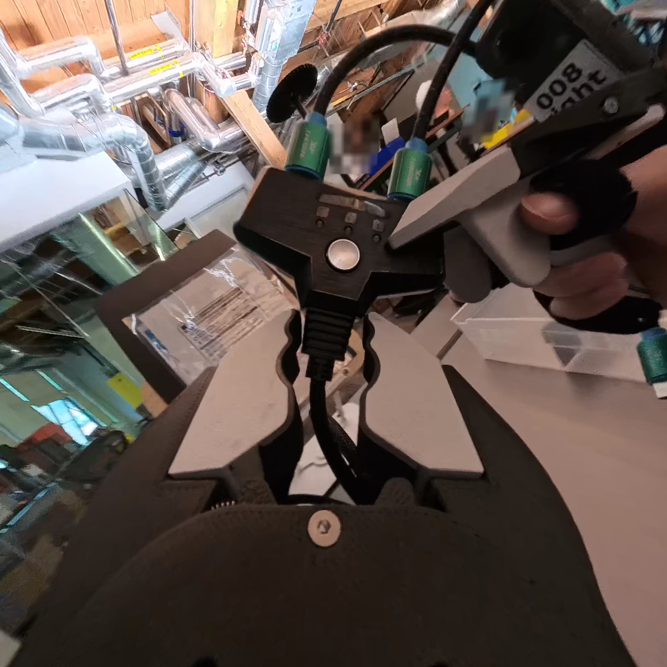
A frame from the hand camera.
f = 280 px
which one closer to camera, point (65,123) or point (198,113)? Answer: point (65,123)
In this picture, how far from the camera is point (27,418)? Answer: about 15.3 feet
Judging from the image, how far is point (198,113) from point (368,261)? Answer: about 12.5 feet
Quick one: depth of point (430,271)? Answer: about 0.4 feet
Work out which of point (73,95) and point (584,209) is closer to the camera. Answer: point (584,209)
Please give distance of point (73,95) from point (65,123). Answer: about 0.7 feet
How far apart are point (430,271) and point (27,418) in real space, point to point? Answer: about 23.0 feet
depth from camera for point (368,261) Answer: about 0.4 feet
